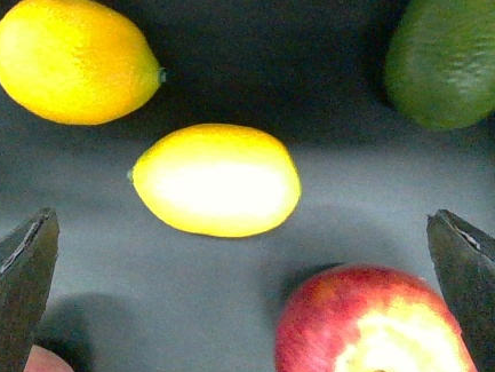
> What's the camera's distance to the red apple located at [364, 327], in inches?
The camera is 7.0 inches from the red apple located at [364, 327].
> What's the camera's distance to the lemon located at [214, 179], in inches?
The camera is 8.4 inches from the lemon located at [214, 179].
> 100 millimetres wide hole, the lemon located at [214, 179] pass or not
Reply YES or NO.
YES
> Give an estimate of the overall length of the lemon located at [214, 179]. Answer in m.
Roughly 0.082 metres.
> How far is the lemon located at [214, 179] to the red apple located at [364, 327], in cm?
About 8.7 centimetres apart.
